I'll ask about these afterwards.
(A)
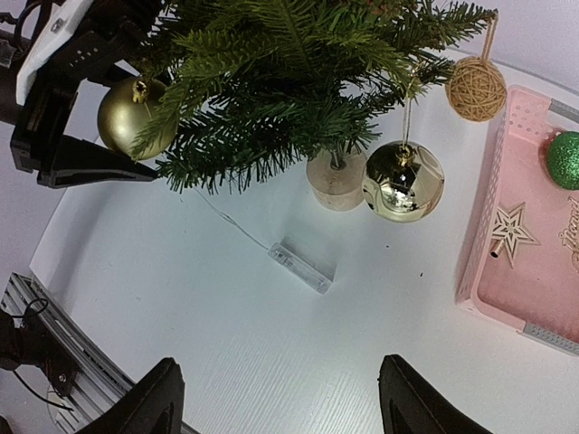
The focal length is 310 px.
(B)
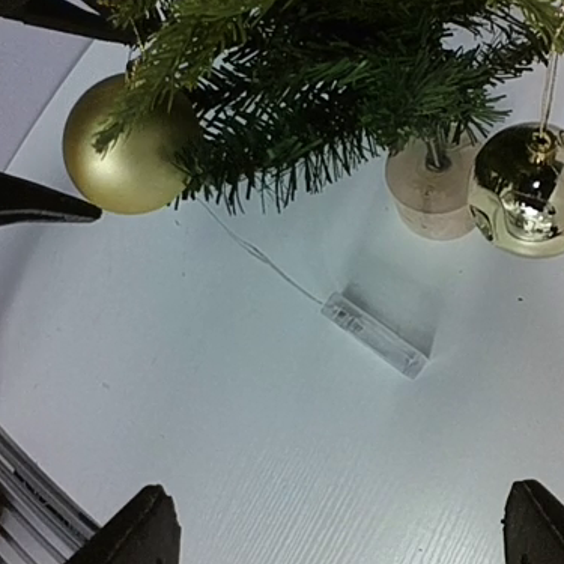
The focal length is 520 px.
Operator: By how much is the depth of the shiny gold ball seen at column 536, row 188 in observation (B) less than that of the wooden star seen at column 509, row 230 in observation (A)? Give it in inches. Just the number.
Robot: 4.8
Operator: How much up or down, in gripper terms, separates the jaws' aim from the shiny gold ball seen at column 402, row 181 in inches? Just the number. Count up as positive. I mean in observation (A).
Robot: 1.1
